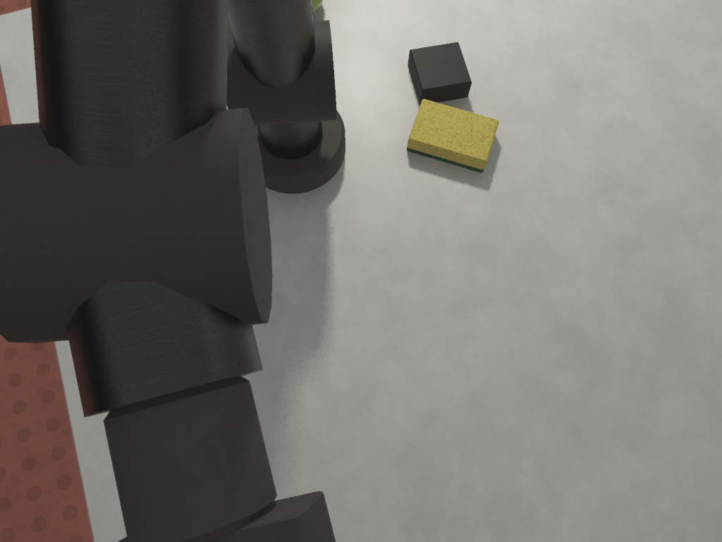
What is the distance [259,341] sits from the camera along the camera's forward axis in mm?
598

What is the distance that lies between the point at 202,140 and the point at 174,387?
3.41 inches

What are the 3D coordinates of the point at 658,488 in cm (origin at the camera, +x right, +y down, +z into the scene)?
(27.9, 20.4, 55.5)

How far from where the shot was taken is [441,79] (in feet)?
2.22

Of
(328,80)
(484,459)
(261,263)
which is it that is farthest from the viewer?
(484,459)

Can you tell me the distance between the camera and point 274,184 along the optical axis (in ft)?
2.09

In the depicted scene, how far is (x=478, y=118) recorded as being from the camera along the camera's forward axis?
2.184ft

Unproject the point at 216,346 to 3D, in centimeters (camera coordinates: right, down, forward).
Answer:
(-5.3, 2.7, 21.4)

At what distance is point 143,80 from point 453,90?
1.766ft

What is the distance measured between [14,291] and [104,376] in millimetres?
43

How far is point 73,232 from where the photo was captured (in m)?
0.20

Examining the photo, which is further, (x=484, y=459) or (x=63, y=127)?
(x=484, y=459)

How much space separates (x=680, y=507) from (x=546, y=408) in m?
0.15

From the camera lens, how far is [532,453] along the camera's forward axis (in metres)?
0.56

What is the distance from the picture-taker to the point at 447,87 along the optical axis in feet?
2.22

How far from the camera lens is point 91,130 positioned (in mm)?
201

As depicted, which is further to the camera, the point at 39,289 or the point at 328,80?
the point at 328,80
